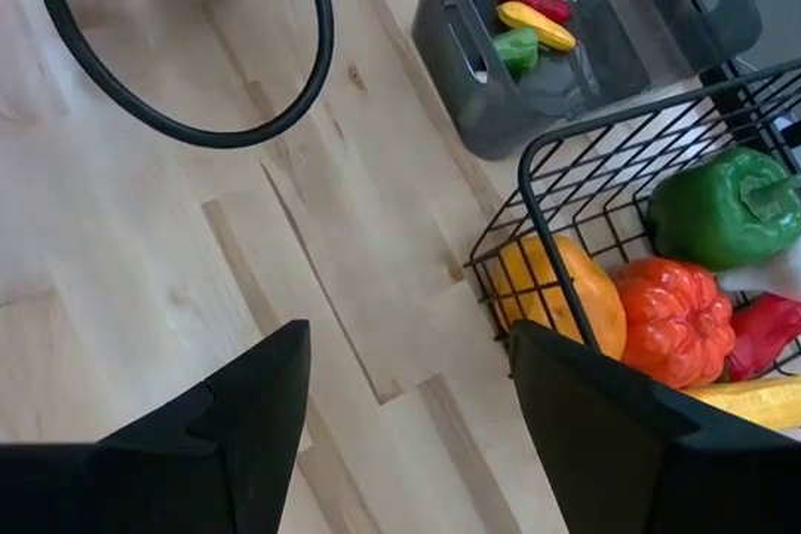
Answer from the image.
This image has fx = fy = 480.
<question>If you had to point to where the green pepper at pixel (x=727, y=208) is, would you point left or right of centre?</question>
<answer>right</answer>
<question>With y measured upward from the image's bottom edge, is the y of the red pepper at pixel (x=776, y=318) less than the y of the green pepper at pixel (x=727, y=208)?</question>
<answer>yes</answer>
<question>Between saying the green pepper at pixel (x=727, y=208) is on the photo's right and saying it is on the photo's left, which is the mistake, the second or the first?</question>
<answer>the second</answer>
